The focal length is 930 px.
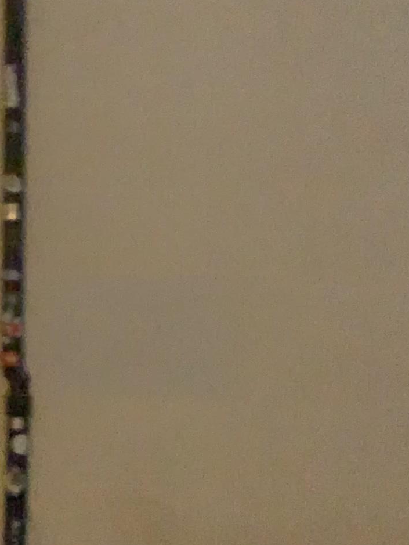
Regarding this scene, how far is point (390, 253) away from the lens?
14.7ft

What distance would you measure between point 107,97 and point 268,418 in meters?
1.75

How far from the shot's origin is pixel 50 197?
4.57 m

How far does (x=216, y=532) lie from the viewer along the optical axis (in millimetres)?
4411

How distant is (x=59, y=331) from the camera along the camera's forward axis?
451 cm

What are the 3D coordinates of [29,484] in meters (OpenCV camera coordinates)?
(-0.84, 1.02, 4.44)

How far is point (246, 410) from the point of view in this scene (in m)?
4.46

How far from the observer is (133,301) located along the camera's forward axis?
14.8 feet

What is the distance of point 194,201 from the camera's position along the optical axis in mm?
4538

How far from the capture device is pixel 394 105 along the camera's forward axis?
4.52 meters

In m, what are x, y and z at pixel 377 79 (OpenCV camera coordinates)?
(0.82, -0.92, 4.54)

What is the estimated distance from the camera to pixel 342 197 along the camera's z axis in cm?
451

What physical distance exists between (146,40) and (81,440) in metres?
1.99

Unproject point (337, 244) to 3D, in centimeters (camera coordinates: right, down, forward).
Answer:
(63, -13, 449)
